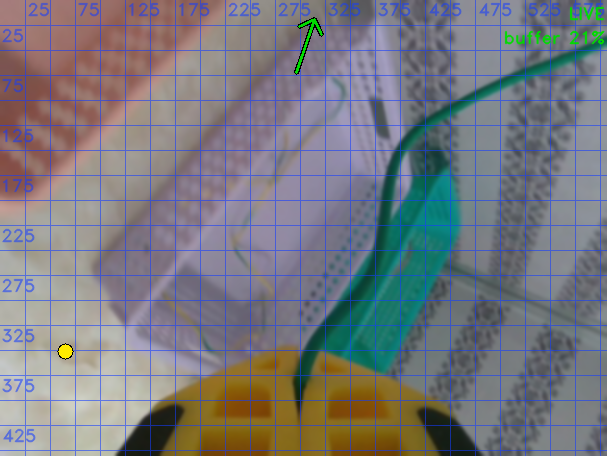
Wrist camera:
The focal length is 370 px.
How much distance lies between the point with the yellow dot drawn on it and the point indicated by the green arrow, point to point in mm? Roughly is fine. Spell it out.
Three hundred eighty-six millimetres.
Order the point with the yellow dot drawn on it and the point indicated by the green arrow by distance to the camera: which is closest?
The point with the yellow dot drawn on it.
